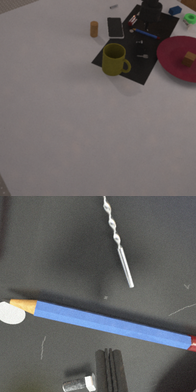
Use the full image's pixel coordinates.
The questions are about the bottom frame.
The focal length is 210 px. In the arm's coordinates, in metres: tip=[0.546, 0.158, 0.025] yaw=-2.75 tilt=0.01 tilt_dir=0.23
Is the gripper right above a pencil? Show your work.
Pencil: at (109, 324)
Spot straight below the gripper: (104, 331)
Error right in the picture ≈ 0.003 m
Error up in the picture ≈ 0.005 m
Picture right, in the arm's axes = (cos(yaw), sin(yaw)) = (cos(-2.75), sin(-2.75)) = (-0.924, -0.382)
Picture up, in the arm's axes = (-sin(yaw), cos(yaw)) = (0.382, -0.924)
Move = error right · picture right + error up · picture up = 0.003 · (-0.924, -0.382) + 0.005 · (0.382, -0.924) = (-0.001, -0.006) m
Target = tip + move = (0.546, 0.158) + (-0.001, -0.006) = (0.545, 0.152) m
Length of the move = √((-0.001)² + (-0.006)²) = 0.006 m
Lined up (within 0.02 m)? 0.006 < 0.02, so yes
